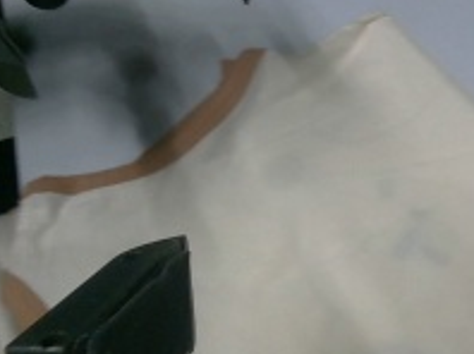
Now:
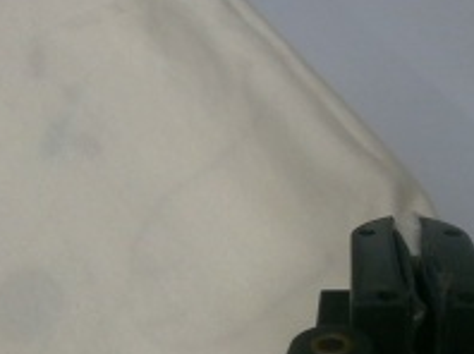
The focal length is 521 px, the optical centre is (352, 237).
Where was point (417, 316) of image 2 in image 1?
on the gripper
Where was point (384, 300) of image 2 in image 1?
on the gripper
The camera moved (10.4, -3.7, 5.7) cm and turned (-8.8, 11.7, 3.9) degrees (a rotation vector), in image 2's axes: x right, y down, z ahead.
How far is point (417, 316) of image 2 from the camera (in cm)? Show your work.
In image 1: it moves with the camera, so can't triangulate
Estimated depth ≈ 8.8 cm
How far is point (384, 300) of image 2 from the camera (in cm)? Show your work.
In image 1: it moves with the camera, so can't triangulate
Estimated depth ≈ 8.0 cm
